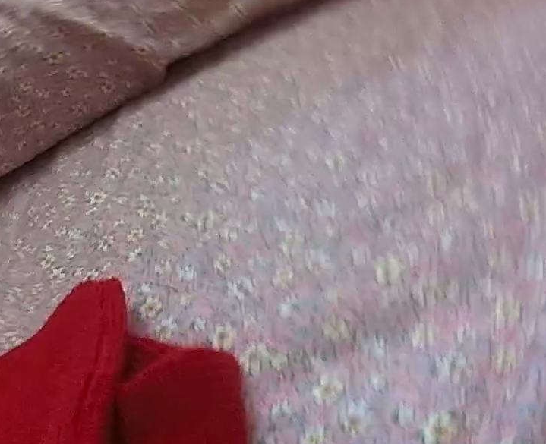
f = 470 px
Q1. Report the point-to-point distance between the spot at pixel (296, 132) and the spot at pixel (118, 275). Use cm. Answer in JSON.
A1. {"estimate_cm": 12.3}

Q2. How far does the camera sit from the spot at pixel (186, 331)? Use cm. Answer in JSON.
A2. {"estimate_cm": 18.6}

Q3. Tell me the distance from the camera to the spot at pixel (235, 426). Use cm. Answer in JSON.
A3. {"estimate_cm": 13.9}

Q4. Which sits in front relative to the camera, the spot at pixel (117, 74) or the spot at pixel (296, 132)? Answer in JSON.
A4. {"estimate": "spot at pixel (296, 132)"}

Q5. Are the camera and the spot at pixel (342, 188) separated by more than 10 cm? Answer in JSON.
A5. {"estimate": true}

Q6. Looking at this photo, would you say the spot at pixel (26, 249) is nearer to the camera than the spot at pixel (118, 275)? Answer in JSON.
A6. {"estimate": false}

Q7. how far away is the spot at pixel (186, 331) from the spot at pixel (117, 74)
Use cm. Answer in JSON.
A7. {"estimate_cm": 23.4}

